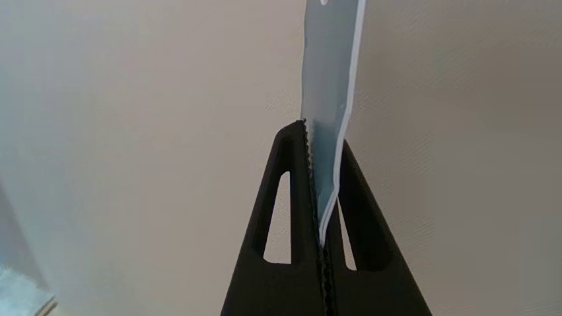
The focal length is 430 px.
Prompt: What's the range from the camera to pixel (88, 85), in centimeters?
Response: ~35.5 cm

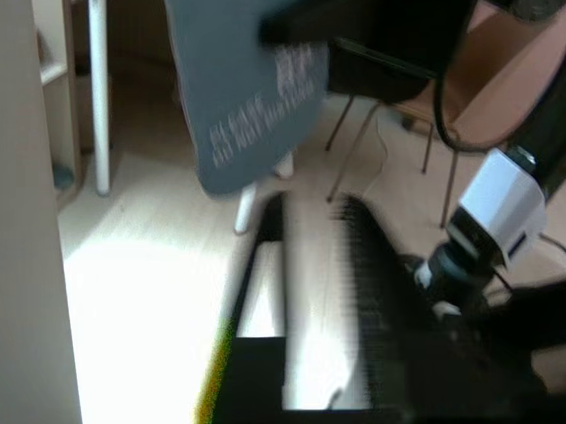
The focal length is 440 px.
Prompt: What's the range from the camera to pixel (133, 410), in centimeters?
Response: ~94.3 cm

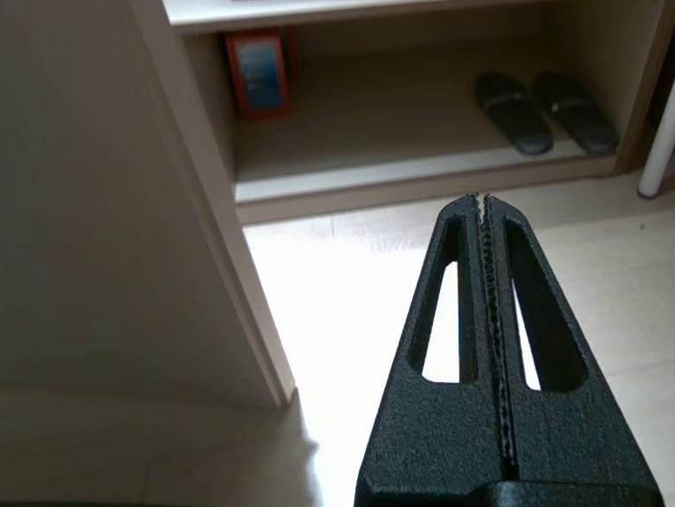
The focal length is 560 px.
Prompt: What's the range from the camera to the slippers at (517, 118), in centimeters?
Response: ~116.3 cm

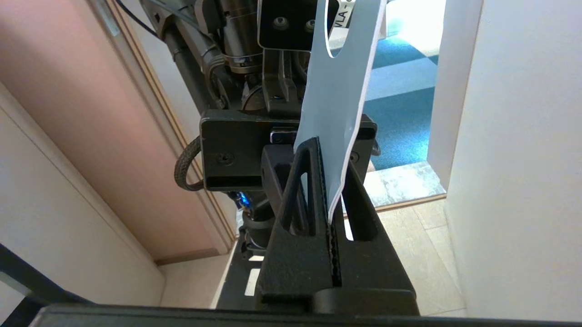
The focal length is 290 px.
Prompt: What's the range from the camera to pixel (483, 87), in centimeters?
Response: ~70.4 cm

